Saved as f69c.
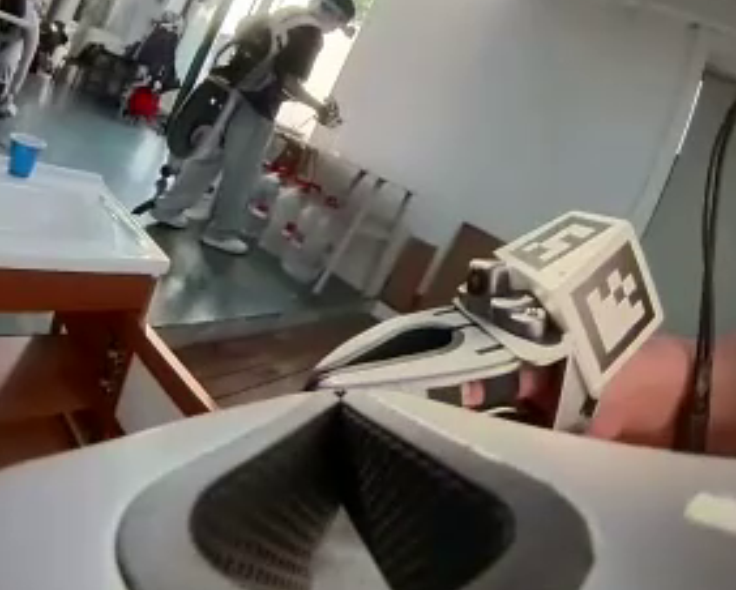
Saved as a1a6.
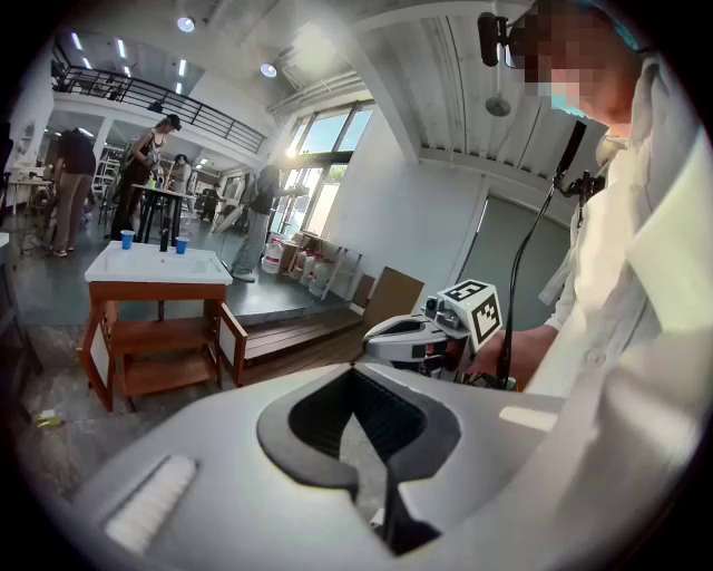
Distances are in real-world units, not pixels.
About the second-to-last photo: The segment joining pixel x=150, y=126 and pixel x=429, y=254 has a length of 12.5 ft.
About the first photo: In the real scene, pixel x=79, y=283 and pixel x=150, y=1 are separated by 19.1 ft, point to point.
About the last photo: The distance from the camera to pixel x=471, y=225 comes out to 6.2 ft.
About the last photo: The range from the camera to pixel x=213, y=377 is 2.5 ft.
